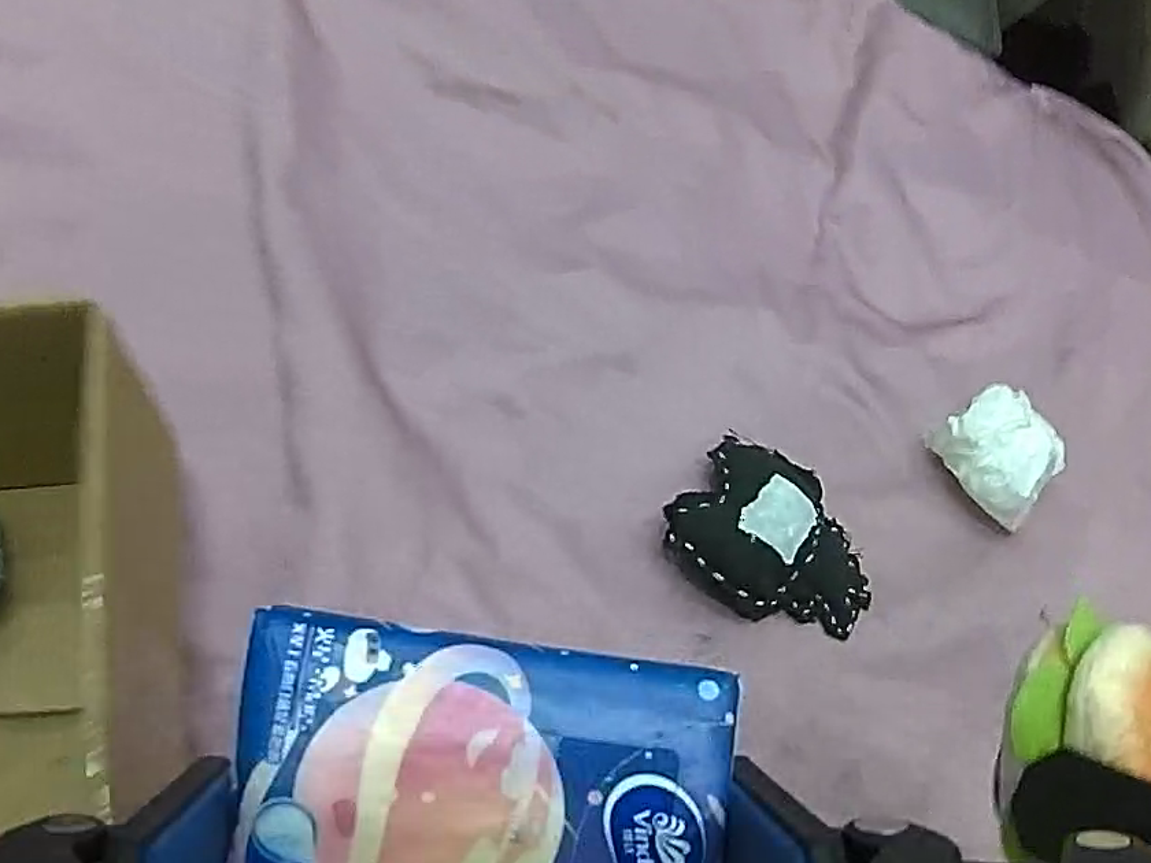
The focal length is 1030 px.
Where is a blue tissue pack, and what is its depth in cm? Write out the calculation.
Position in the image: (461, 808)
Edge pixels: (238, 774), (720, 848)
Span in pixels = √((720 − 238)² + (848 − 774)²) = 488 px
Real span ≈ 6.6 cm
Distance from the camera = focal length × real span / span in pixels = 1030 × 6.6 / 488 = 13.9 cm
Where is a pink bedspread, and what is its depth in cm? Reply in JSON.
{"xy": [469, 166], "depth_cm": 36.0}
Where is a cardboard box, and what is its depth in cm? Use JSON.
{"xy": [11, 407], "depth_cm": 24.6}
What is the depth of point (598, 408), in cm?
33.2
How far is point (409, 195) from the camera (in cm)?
35.2
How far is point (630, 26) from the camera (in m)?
0.40
